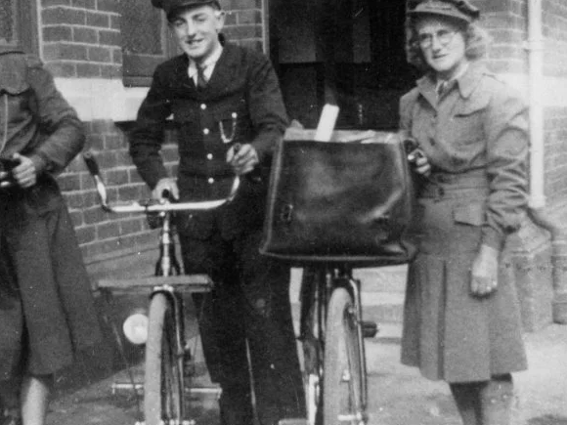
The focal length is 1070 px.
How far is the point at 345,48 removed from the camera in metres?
10.7

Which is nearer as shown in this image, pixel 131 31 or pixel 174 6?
pixel 174 6

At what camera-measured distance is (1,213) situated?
423cm

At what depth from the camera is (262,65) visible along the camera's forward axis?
4.47 metres

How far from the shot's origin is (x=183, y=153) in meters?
4.57

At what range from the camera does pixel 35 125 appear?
14.3ft

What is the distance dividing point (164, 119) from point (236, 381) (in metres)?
1.17

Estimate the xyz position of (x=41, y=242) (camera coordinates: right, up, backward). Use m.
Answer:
(-0.98, -0.12, -4.30)

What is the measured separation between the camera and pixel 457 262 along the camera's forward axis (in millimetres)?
4157

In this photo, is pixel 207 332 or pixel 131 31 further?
pixel 131 31

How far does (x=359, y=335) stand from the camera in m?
4.13

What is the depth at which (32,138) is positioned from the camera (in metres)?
4.34

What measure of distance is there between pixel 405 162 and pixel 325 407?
35.5 inches

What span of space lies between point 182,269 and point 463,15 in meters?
1.50

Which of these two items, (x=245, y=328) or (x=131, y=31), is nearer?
(x=245, y=328)

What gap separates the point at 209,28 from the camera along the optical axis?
14.3ft

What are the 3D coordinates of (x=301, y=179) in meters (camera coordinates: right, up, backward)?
(0.06, 0.12, -3.81)

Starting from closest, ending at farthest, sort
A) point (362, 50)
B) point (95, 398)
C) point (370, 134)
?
1. point (370, 134)
2. point (95, 398)
3. point (362, 50)

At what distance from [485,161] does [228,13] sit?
3899mm

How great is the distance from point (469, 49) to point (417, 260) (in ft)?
2.78

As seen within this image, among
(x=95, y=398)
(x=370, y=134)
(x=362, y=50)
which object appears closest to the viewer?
(x=370, y=134)

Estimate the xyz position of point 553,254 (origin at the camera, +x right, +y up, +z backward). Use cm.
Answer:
(189, -29, -769)

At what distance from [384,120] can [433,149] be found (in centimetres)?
703
